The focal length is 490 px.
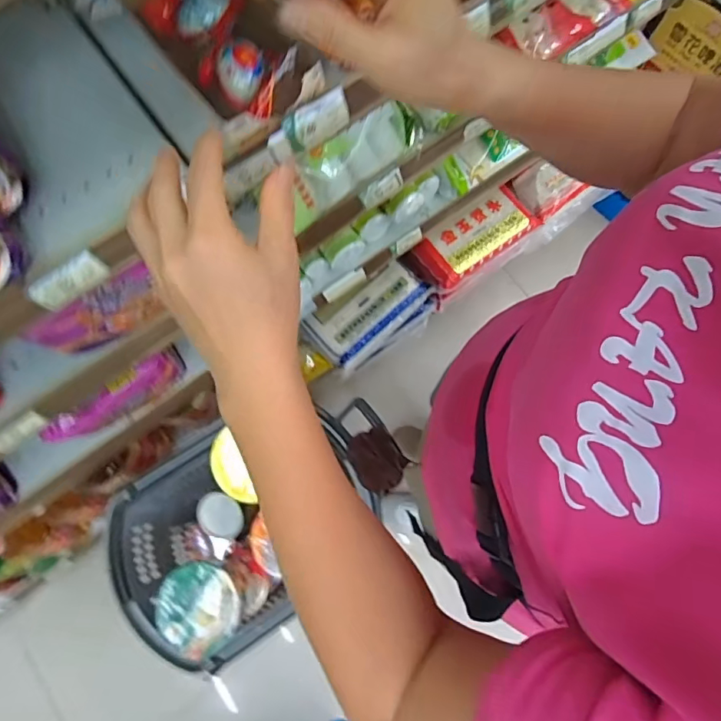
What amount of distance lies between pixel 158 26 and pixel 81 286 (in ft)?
0.832

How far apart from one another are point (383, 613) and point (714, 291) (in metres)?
0.238

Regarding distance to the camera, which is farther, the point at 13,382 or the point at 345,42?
the point at 13,382

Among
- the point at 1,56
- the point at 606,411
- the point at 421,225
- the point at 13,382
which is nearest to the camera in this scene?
the point at 606,411

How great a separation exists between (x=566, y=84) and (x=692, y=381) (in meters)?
0.215

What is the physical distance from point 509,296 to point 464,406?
106.1cm

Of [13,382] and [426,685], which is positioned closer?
[426,685]

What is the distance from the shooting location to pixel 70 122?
0.475 metres

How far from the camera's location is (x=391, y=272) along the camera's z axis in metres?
1.088

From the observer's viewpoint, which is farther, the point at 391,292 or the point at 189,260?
the point at 391,292

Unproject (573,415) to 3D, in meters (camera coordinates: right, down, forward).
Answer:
(0.097, 0.025, 0.217)

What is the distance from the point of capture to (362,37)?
0.237 m

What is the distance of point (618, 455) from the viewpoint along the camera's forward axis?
19.5 cm

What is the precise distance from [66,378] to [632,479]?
647mm

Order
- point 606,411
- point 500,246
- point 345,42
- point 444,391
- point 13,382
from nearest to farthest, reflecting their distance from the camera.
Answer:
point 606,411
point 345,42
point 444,391
point 13,382
point 500,246

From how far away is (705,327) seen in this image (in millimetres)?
196

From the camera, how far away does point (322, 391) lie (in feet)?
4.655

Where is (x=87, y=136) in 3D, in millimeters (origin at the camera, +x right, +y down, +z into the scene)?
(-251, -211, 475)

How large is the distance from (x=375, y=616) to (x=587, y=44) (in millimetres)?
849

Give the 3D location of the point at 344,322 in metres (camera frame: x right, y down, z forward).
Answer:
(-0.029, -0.085, 1.081)

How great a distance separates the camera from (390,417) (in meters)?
1.439

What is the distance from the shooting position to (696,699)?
0.454 feet

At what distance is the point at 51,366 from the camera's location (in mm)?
643
